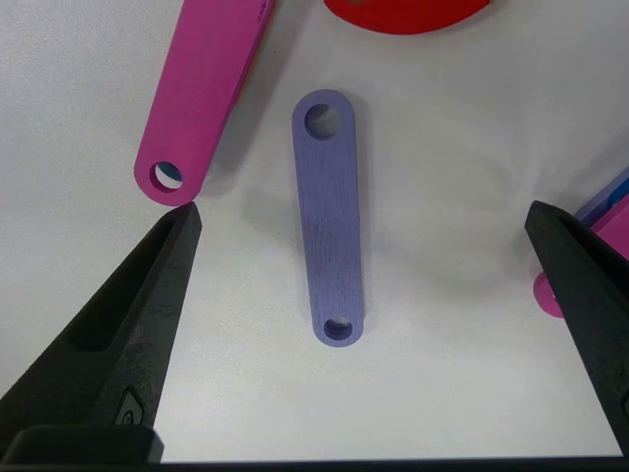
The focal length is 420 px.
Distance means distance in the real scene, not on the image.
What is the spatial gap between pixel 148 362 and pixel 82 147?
0.269 ft

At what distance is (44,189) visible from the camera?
0.14m

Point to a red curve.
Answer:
(407, 10)

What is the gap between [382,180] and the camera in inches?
5.15

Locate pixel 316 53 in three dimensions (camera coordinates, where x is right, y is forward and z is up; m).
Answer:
(0.001, 0.117, 0.051)

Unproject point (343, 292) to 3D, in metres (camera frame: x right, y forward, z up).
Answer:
(0.010, 0.144, -0.019)

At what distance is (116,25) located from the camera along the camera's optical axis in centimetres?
11.9

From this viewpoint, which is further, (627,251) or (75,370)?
(627,251)

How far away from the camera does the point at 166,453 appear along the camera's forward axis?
0.20 m

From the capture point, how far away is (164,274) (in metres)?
0.10

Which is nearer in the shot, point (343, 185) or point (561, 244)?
point (561, 244)

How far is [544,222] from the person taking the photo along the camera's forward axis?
107 mm

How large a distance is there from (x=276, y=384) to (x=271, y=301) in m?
0.04

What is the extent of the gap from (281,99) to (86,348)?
0.269 feet

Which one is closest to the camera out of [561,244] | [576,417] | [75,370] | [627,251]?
[75,370]

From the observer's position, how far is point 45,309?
0.17m

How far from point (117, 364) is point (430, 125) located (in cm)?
10.0

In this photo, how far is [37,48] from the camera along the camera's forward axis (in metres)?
0.12

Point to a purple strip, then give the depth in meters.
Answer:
(329,217), 0.133 meters

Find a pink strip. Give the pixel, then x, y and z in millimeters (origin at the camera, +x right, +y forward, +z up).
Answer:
(201, 99), at (-30, 116, 37)
